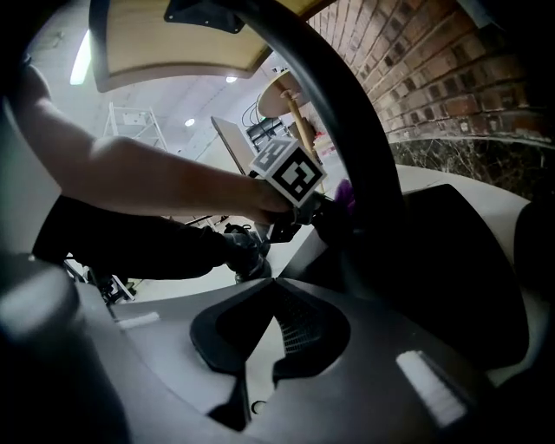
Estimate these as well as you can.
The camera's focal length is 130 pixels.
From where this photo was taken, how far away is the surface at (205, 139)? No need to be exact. Roughly 203 centimetres
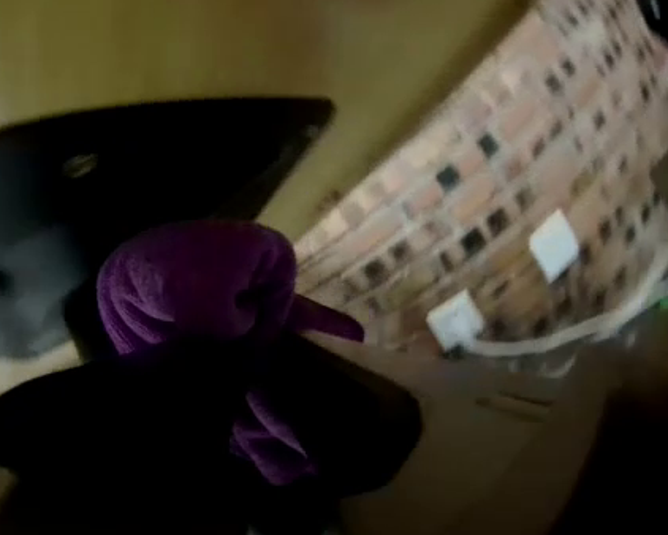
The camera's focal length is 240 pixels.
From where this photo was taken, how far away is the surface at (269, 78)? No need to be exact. Roughly 6 centimetres
